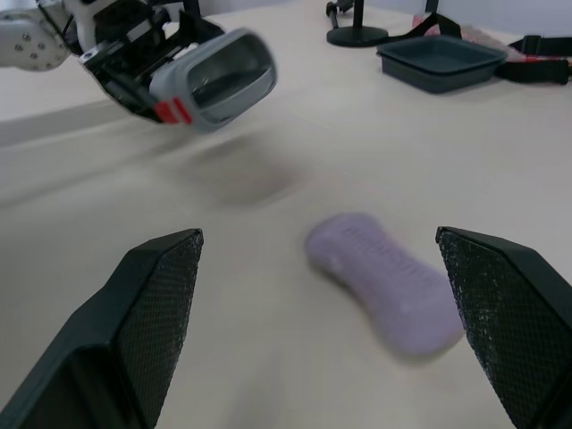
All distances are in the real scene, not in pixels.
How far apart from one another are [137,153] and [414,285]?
279 millimetres

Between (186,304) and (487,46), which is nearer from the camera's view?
(186,304)

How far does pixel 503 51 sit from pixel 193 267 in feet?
1.615

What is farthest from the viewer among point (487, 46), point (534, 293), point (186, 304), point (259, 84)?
point (487, 46)

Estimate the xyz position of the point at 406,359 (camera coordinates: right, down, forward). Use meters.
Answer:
(0.056, 0.069, 0.165)

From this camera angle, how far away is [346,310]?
0.623 feet

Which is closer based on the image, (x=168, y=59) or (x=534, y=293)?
(x=534, y=293)

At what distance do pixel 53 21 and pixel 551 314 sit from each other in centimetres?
37.7

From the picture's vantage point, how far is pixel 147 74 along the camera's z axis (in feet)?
0.851

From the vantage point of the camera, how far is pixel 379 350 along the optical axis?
171 millimetres

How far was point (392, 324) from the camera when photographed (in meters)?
0.172

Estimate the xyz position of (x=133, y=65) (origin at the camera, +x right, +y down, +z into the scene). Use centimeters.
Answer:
(-11.6, -11.2, 26.0)

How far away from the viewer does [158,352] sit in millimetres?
68

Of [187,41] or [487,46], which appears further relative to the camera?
[487,46]

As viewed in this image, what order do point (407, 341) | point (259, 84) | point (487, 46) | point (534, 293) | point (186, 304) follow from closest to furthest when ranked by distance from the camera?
1. point (534, 293)
2. point (186, 304)
3. point (407, 341)
4. point (259, 84)
5. point (487, 46)

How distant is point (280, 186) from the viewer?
11.04 inches

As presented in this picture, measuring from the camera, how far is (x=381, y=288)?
17.9 cm

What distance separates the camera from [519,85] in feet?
1.402

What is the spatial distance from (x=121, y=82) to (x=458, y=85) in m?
0.370

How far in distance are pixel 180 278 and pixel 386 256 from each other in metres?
0.134

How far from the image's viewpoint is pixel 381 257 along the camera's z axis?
19.1cm

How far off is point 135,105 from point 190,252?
21.2 cm

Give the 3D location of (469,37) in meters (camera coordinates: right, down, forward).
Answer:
(0.270, -0.265, 0.514)
